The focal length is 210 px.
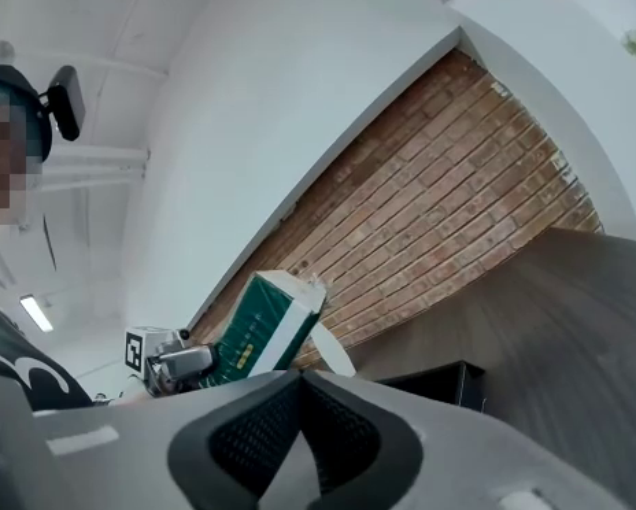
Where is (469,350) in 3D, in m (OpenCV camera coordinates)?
(0.329, 0.196, 0.366)

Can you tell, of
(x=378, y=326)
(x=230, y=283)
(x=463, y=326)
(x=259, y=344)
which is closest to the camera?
(x=259, y=344)

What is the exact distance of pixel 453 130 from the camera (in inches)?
23.51

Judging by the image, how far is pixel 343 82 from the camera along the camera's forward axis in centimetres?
62.0

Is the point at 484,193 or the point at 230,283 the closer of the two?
the point at 484,193

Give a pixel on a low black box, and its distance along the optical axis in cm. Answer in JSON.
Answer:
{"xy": [444, 384], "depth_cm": 26.3}

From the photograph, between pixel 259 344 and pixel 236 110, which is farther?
pixel 236 110

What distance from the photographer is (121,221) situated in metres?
2.10

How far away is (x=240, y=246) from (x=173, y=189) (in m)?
0.84

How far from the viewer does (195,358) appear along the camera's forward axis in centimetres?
19.1

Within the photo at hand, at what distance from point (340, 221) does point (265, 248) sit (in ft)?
1.46

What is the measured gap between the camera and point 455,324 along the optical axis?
0.49 metres

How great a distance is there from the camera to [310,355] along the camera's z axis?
3.410 feet

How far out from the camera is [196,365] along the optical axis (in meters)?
0.19

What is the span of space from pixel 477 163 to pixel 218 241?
3.952 feet

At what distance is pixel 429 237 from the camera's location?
0.69 meters

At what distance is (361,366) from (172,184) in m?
1.64

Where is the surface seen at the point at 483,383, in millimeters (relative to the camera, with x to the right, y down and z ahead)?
(282, 206, 261)
